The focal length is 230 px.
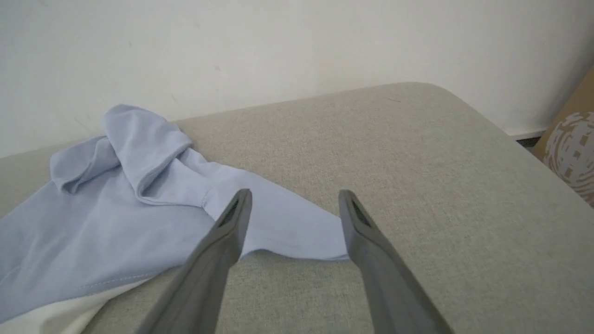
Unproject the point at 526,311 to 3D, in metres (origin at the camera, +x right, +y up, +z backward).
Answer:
(0.169, -0.107, -0.158)

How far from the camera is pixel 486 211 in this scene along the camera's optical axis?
0.22 m

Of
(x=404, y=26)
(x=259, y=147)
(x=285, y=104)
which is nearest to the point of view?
(x=259, y=147)

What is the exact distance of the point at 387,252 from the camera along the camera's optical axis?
7.2 cm

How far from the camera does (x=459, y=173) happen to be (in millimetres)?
252

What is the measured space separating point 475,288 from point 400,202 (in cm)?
8.9

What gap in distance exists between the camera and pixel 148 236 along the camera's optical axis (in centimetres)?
20.3

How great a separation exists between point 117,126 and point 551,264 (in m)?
0.53

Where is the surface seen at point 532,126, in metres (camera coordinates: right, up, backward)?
(0.753, 0.126, -0.698)

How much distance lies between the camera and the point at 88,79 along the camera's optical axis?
495mm

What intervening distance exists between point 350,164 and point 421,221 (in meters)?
0.10

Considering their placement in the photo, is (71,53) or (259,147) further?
(71,53)

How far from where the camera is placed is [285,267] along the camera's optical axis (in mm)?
197

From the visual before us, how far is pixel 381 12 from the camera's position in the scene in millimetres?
455

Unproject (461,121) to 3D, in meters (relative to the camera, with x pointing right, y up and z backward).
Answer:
(0.240, 0.065, -0.329)

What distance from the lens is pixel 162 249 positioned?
7.64 inches

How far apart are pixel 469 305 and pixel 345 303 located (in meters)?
0.09

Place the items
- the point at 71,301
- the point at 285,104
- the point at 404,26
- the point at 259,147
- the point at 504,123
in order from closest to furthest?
1. the point at 71,301
2. the point at 259,147
3. the point at 285,104
4. the point at 404,26
5. the point at 504,123

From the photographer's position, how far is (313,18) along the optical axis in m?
0.45

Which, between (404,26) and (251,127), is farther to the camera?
(404,26)

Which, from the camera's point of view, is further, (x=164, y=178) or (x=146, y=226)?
(x=164, y=178)

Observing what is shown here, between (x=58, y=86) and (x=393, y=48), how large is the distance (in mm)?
765

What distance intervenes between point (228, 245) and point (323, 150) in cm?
23.2
